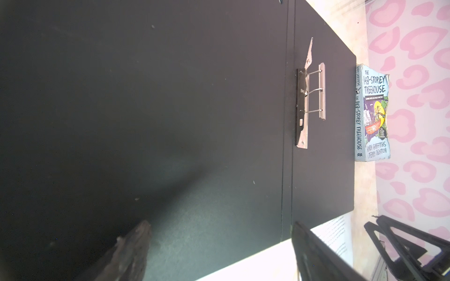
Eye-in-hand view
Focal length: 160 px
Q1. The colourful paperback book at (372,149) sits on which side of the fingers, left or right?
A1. right

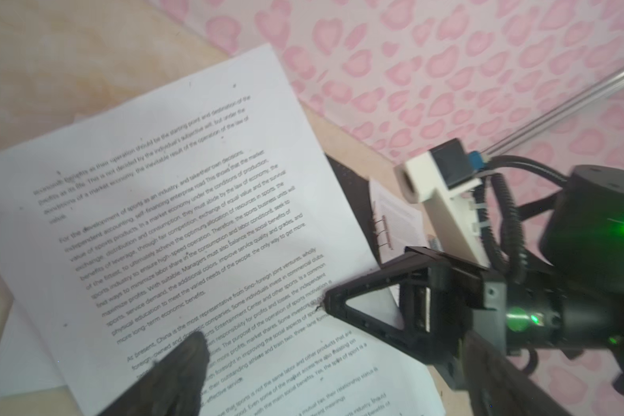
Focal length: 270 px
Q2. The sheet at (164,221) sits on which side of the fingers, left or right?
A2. left

